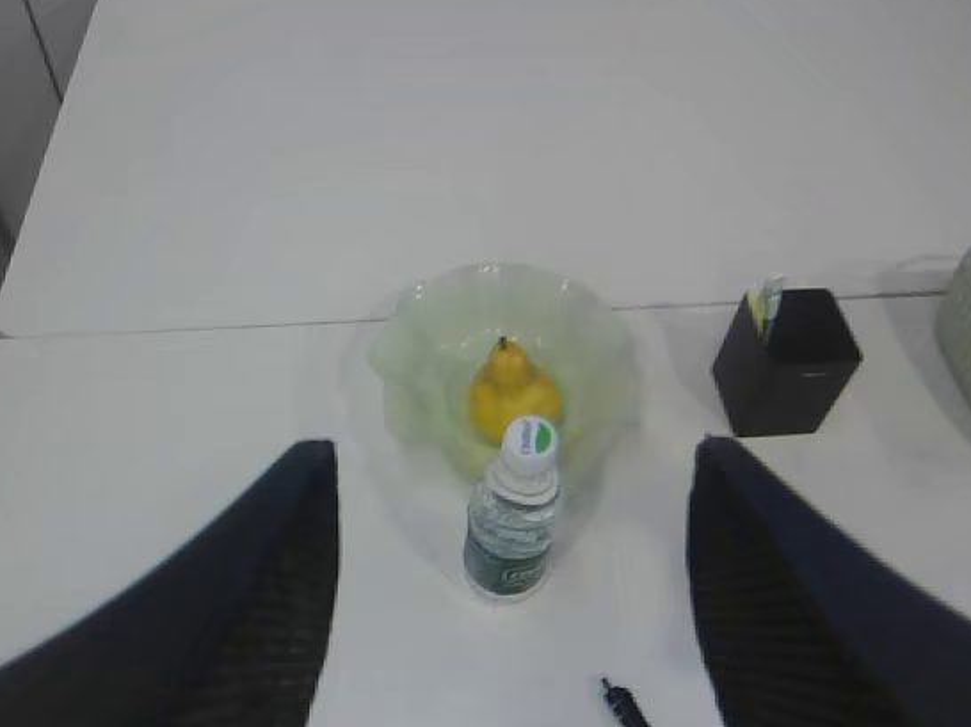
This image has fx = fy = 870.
Query: Going 70 centimeters along the direction the fingers point: short of the bottle @ (511, 512) still? Write 1 for yes and 0 for no.
Result: 0
Query: For alignment with the bottle @ (511, 512), how much vertical motion in the tool frame does the gripper need? Reply in plain English.
Result: A correction of 25.8 centimeters down.
